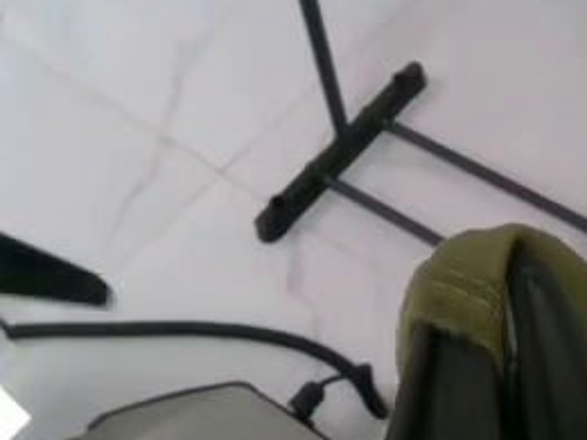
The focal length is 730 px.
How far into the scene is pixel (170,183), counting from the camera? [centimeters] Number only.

124.4

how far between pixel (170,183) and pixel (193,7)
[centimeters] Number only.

43.0

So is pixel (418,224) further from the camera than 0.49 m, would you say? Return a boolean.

True

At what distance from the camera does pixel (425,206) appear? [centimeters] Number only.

111.4

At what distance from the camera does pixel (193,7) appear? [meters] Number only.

1.496

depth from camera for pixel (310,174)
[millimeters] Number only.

1147

